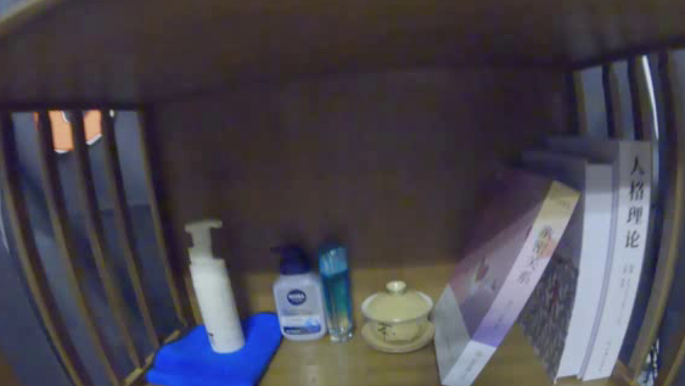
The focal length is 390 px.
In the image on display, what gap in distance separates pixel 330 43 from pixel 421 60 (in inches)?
4.91

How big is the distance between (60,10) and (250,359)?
1.390 feet

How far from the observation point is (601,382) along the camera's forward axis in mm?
283

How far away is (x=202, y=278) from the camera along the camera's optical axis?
423 millimetres

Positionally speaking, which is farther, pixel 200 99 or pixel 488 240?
pixel 200 99

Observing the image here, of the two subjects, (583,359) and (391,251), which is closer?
(583,359)

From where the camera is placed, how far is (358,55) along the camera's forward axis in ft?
1.246

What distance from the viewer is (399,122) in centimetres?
45.2

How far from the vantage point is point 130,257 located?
1.344ft

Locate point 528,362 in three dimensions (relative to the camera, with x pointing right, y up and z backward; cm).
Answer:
(20.7, -20.4, -35.4)

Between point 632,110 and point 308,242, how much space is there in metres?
0.407

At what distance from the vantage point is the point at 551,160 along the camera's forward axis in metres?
0.336

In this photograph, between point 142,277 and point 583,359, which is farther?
point 142,277

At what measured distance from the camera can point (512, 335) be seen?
1.364 ft

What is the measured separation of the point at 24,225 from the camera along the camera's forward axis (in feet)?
0.846

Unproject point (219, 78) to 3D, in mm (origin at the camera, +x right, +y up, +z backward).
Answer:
(-133, 149, -402)

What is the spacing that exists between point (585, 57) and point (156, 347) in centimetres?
64.4
